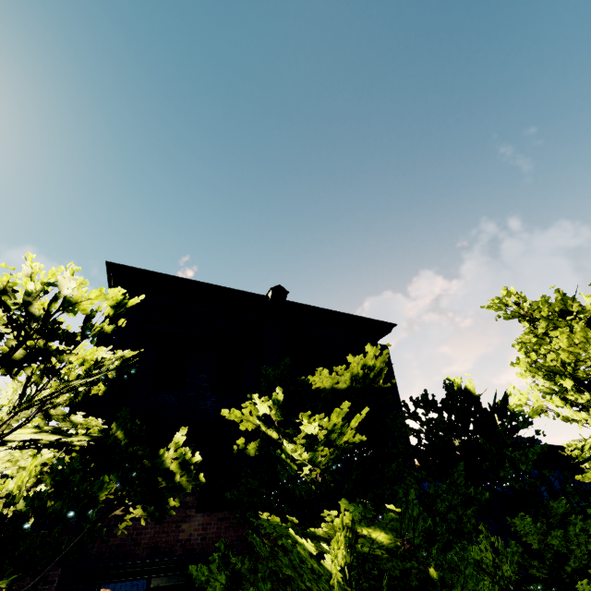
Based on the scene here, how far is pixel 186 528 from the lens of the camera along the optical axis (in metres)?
7.37

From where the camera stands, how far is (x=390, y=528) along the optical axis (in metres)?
4.22

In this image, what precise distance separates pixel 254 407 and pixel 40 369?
389 centimetres

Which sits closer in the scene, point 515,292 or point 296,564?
point 296,564

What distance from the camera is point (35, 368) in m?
5.17

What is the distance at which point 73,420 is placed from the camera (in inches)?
259

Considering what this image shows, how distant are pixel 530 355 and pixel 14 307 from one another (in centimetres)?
1815

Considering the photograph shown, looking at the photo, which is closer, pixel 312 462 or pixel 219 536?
pixel 312 462

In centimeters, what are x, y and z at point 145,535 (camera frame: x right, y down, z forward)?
(-356, 568, 701)

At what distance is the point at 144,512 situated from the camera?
411 centimetres

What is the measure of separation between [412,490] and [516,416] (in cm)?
419

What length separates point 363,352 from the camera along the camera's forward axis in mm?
12898

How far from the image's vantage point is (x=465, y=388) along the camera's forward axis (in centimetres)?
886

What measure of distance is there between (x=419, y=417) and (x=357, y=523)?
19.6ft

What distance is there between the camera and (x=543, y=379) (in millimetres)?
14383

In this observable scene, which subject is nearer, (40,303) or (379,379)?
(40,303)

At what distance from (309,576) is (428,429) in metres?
6.07

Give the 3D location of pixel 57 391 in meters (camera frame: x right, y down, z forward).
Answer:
(-4.17, 1.68, 5.18)

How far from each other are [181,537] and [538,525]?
823 cm

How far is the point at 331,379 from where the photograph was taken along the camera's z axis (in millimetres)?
6449

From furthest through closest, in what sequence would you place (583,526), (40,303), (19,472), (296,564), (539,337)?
(539,337) > (583,526) > (19,472) > (40,303) > (296,564)

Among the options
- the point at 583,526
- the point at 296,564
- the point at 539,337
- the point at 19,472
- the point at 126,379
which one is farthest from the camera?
the point at 539,337

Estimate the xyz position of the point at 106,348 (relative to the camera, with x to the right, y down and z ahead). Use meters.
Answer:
(-4.98, 1.40, 7.80)
